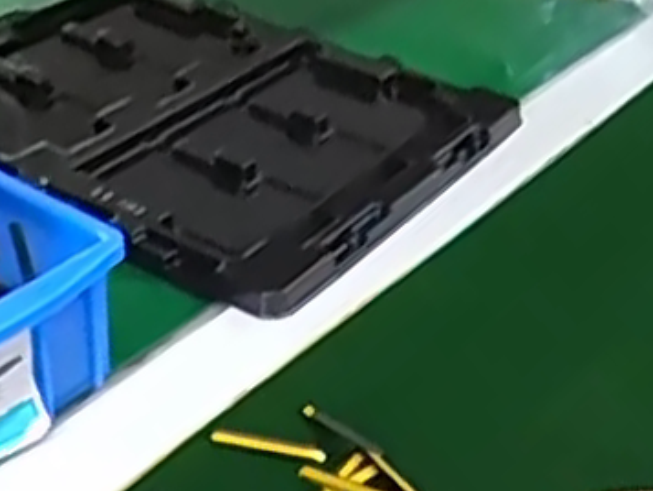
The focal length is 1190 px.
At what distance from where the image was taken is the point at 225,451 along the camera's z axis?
0.403 m

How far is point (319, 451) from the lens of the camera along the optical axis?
40.9 centimetres

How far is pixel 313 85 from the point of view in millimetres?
656

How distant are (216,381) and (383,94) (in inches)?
10.06

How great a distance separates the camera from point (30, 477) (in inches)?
15.25

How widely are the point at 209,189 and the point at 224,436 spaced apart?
176mm

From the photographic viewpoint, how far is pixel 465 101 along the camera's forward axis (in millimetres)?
618

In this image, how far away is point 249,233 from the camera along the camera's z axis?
0.543m

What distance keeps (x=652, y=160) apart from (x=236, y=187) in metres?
0.194

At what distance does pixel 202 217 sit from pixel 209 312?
8.8 cm

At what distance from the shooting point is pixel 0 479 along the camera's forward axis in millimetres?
387

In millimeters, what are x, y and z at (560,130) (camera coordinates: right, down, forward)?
(153, -75, 780)

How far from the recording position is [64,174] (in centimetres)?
53.1

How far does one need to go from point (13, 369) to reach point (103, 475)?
1.78 inches

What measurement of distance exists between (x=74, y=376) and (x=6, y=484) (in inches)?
2.08

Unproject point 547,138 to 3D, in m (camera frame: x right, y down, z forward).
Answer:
(0.144, -0.070, 0.776)

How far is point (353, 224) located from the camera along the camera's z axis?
1.681 feet

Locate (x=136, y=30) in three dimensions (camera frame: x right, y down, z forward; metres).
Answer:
(-0.111, -0.125, 0.706)
